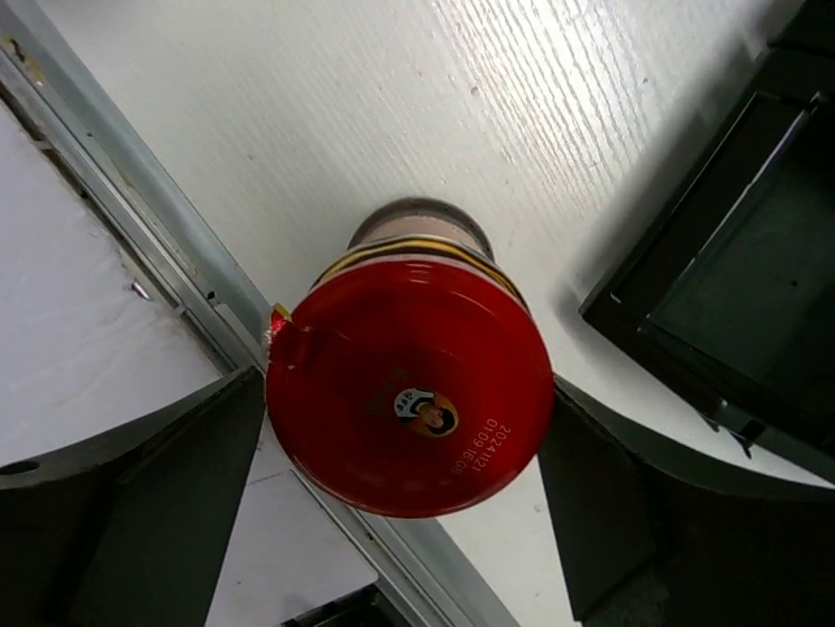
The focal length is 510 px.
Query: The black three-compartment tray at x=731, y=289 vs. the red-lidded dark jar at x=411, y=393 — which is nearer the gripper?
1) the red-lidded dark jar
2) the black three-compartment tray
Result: 1)
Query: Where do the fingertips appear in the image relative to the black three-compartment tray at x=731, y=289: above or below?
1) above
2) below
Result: 2)
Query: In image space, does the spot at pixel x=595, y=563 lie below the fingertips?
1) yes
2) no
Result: 1)
